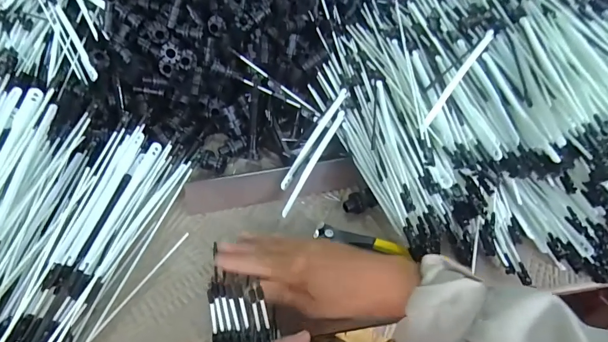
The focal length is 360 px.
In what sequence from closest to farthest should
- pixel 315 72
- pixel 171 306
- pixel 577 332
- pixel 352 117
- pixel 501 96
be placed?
1. pixel 577 332
2. pixel 171 306
3. pixel 501 96
4. pixel 352 117
5. pixel 315 72

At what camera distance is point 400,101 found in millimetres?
405

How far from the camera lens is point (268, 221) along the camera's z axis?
1.289ft

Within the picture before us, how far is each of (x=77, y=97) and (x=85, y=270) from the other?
0.26 metres

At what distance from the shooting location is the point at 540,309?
24.6cm

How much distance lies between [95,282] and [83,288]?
0.01 metres

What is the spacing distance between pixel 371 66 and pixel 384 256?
9.96 inches

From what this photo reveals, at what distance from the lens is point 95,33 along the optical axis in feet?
1.65

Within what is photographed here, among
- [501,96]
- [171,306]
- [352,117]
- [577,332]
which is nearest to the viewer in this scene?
[577,332]

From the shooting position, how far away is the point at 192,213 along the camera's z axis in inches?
15.53

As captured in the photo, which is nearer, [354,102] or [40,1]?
[354,102]

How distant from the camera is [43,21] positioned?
19.44 inches

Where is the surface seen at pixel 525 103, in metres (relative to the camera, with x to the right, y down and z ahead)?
(0.213, -0.065, 0.343)

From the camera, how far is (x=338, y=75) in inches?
18.09

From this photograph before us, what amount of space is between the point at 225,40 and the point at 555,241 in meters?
0.45

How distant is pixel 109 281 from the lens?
332 millimetres

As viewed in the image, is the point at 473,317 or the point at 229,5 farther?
the point at 229,5

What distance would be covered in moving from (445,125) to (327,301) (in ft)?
0.70

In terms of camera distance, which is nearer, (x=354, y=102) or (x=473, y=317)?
(x=473, y=317)

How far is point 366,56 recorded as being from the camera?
45.9 centimetres

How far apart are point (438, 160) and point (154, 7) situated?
0.42m

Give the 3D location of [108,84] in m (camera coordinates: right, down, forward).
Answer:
(-0.256, -0.113, 0.468)

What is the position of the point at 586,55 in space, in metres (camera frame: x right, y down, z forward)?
(0.280, -0.115, 0.353)
